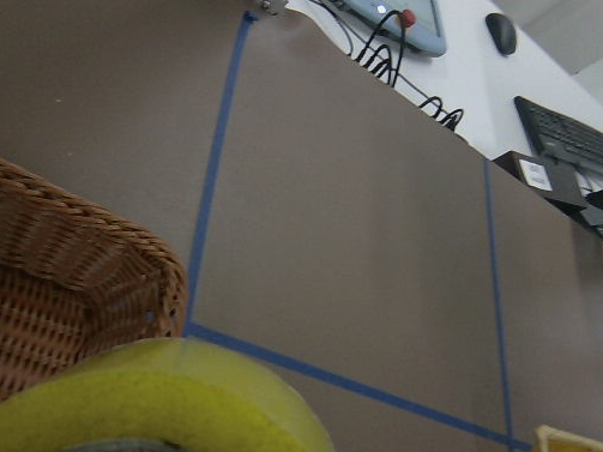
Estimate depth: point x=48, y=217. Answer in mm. 313 mm
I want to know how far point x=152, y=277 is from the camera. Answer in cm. 33.5 cm
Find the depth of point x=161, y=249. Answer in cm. 33.5 cm
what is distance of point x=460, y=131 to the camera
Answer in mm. 1008 mm
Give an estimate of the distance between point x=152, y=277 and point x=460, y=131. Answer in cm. 79.5 cm
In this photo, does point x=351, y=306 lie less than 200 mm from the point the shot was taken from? no
